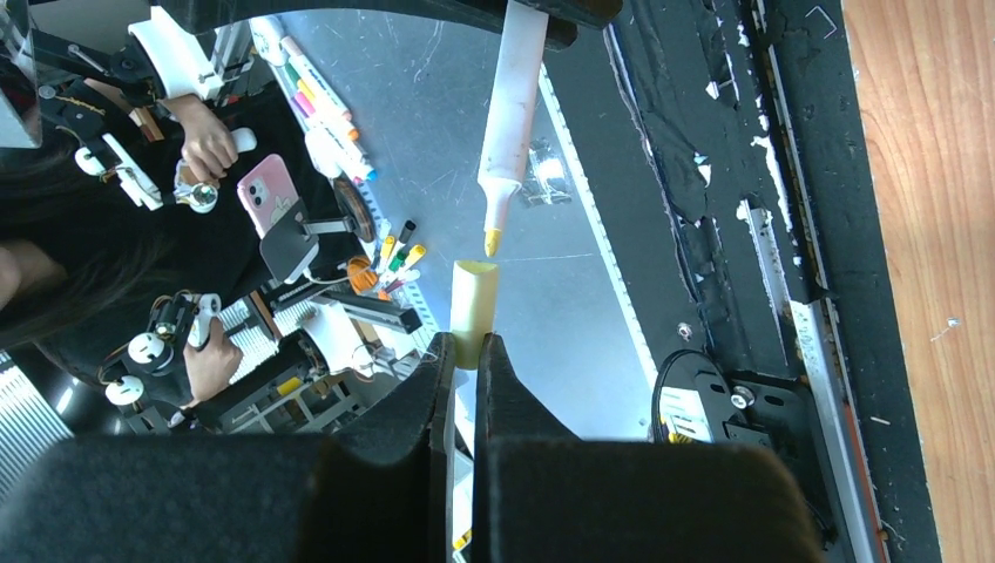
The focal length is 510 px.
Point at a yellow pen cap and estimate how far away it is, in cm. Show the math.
Position in the image: (474, 299)
Endpoints: (451, 313), (494, 316)
Size in the image = √((494 − 451)² + (316 − 313)²) = 43 px
Actual size ≈ 1.2 cm
Depth = focal length × actual size / size in the image = 510 × 1.2 / 43 = 14.2 cm
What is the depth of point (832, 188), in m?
0.23
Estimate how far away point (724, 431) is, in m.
0.34
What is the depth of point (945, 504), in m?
0.25
